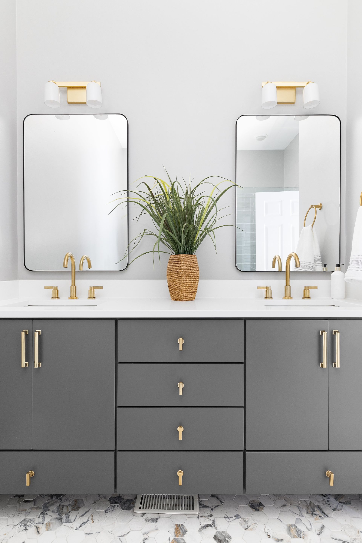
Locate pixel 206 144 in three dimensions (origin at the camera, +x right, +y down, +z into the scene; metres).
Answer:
(0.14, -0.68, 1.67)

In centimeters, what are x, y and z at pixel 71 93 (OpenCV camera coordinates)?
(-58, -94, 164)

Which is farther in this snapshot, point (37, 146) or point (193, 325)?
point (37, 146)

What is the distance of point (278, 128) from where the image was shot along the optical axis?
1.66 metres

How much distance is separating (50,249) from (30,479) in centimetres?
104

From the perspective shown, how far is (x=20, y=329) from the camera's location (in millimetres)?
1192

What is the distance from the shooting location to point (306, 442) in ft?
3.87

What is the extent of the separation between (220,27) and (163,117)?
1.80ft

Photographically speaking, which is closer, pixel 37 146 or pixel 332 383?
pixel 332 383

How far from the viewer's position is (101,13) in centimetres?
164

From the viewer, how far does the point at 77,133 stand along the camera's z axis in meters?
1.66

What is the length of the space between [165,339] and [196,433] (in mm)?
371

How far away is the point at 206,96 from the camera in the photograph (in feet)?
5.43

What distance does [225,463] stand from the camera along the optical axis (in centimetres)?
118

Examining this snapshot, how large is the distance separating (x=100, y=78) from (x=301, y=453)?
6.54 ft

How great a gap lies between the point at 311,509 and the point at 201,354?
80 cm

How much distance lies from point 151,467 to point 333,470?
694 mm

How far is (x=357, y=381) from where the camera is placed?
1.18 metres

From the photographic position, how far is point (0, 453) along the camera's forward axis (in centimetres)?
119

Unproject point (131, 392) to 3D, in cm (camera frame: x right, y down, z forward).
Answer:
(-19, 46, 118)

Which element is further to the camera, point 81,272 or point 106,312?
point 81,272
